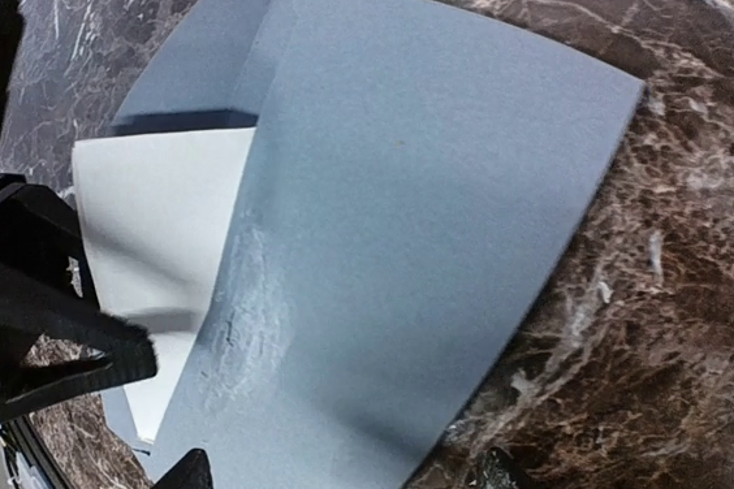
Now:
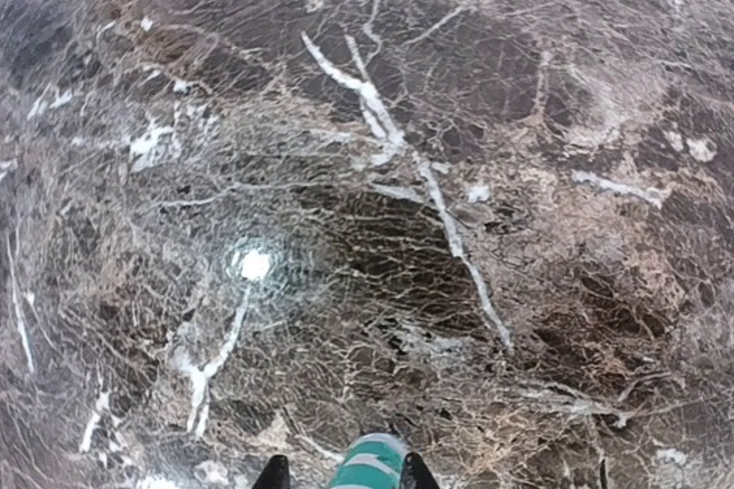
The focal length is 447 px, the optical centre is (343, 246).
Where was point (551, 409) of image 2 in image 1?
out of view
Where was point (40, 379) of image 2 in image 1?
[60, 36]
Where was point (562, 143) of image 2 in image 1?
out of view
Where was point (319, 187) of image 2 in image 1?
out of view
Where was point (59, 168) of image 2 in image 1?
out of view
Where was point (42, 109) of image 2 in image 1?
out of view
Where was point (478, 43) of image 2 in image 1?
out of view
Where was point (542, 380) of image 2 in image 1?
out of view
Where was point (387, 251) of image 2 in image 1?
out of view
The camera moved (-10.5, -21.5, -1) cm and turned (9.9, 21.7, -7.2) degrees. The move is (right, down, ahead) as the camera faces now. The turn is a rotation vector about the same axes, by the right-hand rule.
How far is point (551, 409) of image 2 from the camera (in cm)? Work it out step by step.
Same point in image 1: out of view, so can't triangulate
Depth by eye ≈ 14.8 cm
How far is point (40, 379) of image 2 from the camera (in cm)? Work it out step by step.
Same point in image 1: (60, 36)
Lens distortion: too large to triangulate
Depth by eye ≈ 19.7 cm
